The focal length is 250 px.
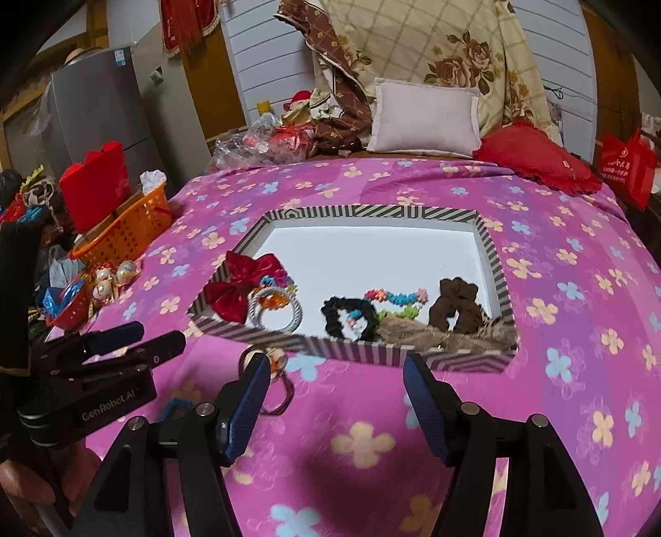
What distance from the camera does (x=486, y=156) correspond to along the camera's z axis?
588 millimetres

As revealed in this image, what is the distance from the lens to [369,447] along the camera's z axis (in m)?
0.166

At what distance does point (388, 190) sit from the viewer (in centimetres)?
45.4

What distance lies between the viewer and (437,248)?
1.023ft

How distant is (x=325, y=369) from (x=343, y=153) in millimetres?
826

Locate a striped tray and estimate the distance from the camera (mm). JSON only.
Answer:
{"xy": [355, 349], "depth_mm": 202}

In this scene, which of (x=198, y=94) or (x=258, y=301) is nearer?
(x=258, y=301)

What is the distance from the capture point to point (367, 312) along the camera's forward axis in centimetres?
23.2

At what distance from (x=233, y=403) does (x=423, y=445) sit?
15.1cm

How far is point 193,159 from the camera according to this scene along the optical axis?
4.385 feet

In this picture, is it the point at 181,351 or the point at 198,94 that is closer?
the point at 181,351

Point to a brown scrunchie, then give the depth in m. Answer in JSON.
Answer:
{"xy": [455, 306], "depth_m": 0.221}

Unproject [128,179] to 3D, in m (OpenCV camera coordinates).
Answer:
(-0.556, -0.313, 0.474)

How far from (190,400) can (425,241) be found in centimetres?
34.3

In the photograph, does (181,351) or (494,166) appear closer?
(181,351)

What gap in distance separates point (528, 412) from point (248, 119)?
59.09 inches

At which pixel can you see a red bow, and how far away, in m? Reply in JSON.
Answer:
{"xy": [240, 289], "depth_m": 0.292}

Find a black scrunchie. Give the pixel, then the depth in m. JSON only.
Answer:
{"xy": [347, 316], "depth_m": 0.254}

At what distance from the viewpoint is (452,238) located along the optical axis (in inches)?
12.61

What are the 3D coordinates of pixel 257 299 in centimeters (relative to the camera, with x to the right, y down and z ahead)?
(-8.3, 0.7, 27.5)

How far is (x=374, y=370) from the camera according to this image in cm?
21.4
